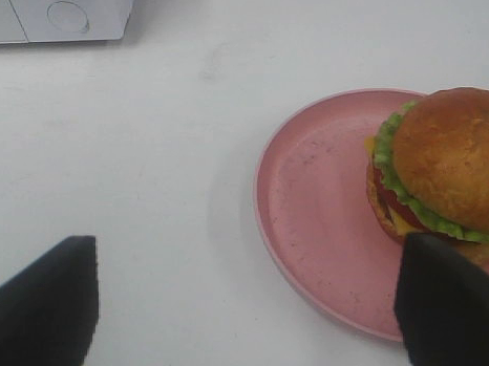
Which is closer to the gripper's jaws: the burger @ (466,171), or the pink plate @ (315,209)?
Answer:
the burger
